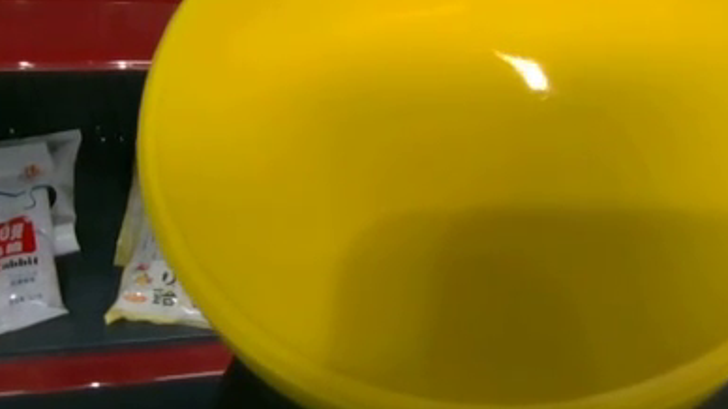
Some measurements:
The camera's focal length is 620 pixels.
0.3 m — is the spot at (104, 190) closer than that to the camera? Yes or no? No.
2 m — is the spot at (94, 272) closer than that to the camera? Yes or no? Yes.
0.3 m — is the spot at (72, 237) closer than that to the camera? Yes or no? No.
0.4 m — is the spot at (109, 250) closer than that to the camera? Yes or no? No.
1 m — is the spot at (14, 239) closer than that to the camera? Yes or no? Yes.
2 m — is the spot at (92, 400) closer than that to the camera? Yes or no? Yes.
